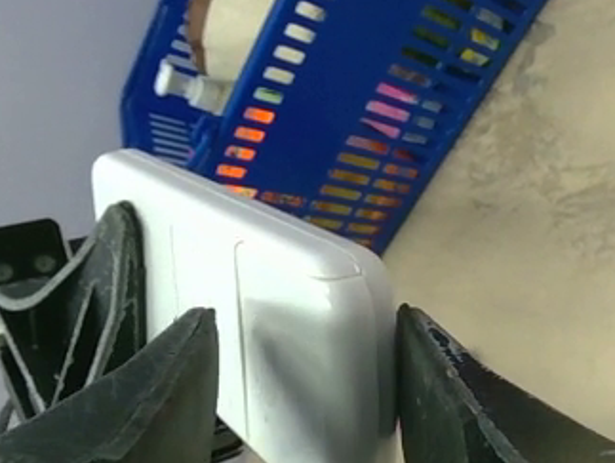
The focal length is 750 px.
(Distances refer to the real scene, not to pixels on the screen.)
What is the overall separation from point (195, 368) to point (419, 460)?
3.7 centimetres

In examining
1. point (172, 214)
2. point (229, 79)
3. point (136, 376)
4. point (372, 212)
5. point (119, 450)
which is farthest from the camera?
point (229, 79)

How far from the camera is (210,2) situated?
2.077 feet

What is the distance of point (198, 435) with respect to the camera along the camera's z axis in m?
0.120

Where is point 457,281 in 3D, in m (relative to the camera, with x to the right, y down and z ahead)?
(0.113, 0.037, 0.562)

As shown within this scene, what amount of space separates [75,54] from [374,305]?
711mm

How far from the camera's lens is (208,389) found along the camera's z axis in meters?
0.130

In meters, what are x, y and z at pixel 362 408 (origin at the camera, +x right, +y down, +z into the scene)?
(0.010, 0.031, 0.131)

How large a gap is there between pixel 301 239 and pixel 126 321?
0.080m

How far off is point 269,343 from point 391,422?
29 mm

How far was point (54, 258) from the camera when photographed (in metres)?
0.329

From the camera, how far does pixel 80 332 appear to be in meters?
0.224

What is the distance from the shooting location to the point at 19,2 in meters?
0.742

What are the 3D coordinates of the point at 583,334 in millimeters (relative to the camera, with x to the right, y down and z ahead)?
(166, 62, 449)

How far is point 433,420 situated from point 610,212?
15.39 inches

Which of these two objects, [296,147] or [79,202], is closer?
[296,147]

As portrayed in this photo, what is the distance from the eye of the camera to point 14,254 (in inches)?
12.66

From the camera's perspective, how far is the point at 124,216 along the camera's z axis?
195mm

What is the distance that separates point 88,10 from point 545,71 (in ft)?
1.572

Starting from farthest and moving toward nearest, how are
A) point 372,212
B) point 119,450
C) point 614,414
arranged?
point 372,212 > point 614,414 > point 119,450

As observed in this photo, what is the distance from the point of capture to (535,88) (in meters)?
0.535

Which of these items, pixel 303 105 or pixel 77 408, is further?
pixel 303 105

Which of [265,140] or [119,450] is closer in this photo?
[119,450]
